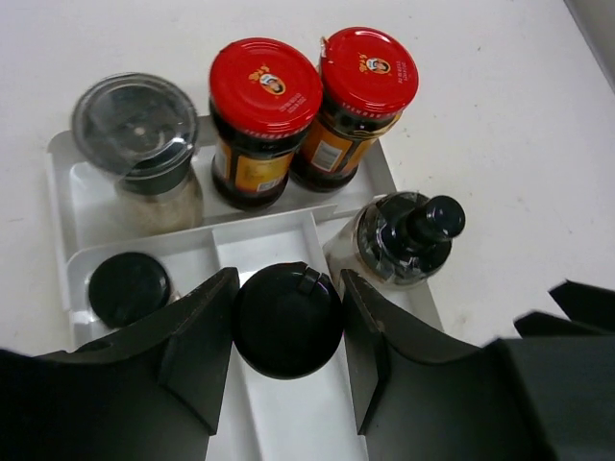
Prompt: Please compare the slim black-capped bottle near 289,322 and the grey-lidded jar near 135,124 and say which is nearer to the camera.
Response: The slim black-capped bottle

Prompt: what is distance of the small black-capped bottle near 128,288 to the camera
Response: 19.1 cm

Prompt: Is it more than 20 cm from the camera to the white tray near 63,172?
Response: Yes

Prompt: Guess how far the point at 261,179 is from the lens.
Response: 27.1 cm

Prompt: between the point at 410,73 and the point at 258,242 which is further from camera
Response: The point at 258,242

